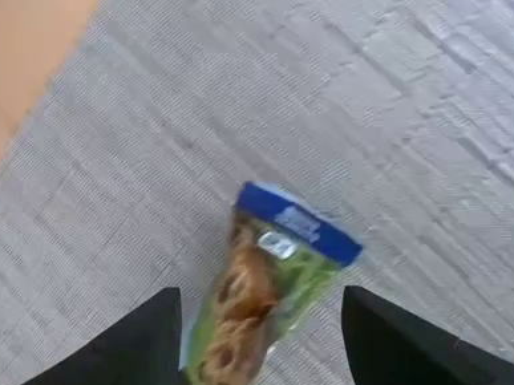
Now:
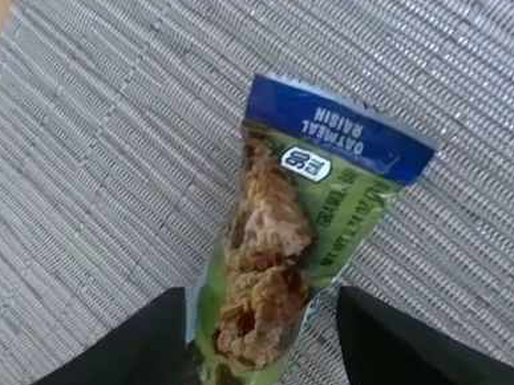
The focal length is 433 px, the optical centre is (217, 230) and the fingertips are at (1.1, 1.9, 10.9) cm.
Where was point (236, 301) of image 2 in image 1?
[220, 340]
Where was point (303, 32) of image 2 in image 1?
[278, 149]
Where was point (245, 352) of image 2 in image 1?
[223, 379]
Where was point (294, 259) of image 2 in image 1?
[265, 313]
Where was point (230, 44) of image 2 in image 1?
[224, 146]
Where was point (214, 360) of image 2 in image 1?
out of view
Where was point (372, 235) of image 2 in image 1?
[321, 299]
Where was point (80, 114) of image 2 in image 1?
[97, 181]
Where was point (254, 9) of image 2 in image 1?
[245, 125]
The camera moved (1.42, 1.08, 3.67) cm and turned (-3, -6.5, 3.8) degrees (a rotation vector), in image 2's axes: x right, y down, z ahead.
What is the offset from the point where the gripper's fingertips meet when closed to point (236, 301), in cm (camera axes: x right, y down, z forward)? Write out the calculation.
In image 1: (220, 340)
Lens distortion: small
Without the rotation = (220, 340) rotated by (3, 6.5, -3.8) degrees = (276, 315)
Parallax in x = 276 − 236 = 40 px
Pixels from centre = 276 − 217 = 59 px
Depth = (focal length × move right − pixels from centre × move ahead) / parallax = (433 × 1.42 − 59 × 3.67) / 40 = (614.86 − 216.53) / 40 = 398.33 / 40 = 10.0 cm
Right of the camera = (x − centre x) × depth / focal length = (236 − 217) × 10.0 / 433 = 0.4 cm
Down from the camera = (y − centre y) × depth / focal length = (301 − 230) × 10.0 / 433 = 1.6 cm
Offset = (right, down, depth) − fingertips = (0.4, 1.6, 10.0) − (1.1, 1.9, 10.9) = (-0.7, -0.3, -0.9) cm
Between the fingers? yes
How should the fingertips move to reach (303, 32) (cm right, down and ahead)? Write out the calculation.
In image 1: (278, 149)
Lens distortion: small
Without the rotation = (278, 149) rotated by (3, 6.5, -3.8) degrees = (324, 117)
Parallax in y = 117 − 32 = 85 px
Pixels from centre = 117 − 230 = -113 px
Depth = (focal length × move down − pixels from centre × move ahead) / parallax = (433 × 1.08 − (-113) × 3.67) / 85 = (467.64 − (-414.71)) / 85 = 882.35 / 85 = 10.4 cm
Right of the camera = (x − centre x) × depth / focal length = (303 − 217) × 10.4 / 433 = 2.1 cm
Down from the camera = (y − centre y) × depth / focal length = (32 − 230) × 10.4 / 433 = -4.8 cm
Offset = (right, down, depth) − fingertips = (2.1, -4.8, 10.4) − (1.1, 1.9, 10.9) = (1.0, -6.7, -0.5) cm
Between the fingers? no
